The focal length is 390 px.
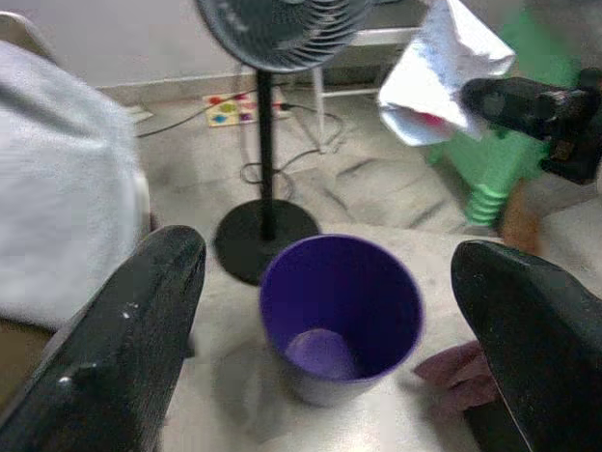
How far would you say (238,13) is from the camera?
540 mm

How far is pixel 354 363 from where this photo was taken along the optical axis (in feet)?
2.841

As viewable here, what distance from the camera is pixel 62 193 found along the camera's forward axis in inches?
8.62

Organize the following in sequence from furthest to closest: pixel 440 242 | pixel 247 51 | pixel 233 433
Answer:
1. pixel 440 242
2. pixel 233 433
3. pixel 247 51

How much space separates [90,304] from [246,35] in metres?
0.572

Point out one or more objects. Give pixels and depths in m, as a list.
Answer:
- bin (340, 313): 0.874 m

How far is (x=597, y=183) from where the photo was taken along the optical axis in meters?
0.238

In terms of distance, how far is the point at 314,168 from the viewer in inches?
50.21

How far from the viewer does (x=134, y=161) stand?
31.2 cm

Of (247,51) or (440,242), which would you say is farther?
(440,242)

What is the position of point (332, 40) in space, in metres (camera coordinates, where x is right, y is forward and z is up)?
(0.047, 0.583, 0.278)

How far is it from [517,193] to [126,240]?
107.2 cm

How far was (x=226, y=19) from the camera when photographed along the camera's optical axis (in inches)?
21.15

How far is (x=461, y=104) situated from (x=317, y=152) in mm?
1048

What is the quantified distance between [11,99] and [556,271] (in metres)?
0.271

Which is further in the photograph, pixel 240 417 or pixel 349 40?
pixel 240 417

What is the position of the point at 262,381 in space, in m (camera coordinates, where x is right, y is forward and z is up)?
(-0.084, 0.856, -0.339)

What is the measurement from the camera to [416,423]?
82.2cm
